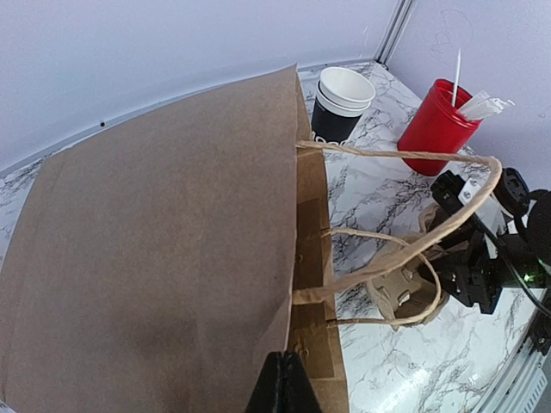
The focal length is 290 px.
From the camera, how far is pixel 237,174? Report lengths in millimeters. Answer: 131 mm
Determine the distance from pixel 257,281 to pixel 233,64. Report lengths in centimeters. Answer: 55.3 cm
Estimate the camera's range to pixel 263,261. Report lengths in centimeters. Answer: 10.8 cm
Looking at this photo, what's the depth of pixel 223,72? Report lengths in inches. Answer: 21.4 in
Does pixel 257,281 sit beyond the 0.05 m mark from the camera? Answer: Yes
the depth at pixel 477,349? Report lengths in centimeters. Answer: 33.7 cm
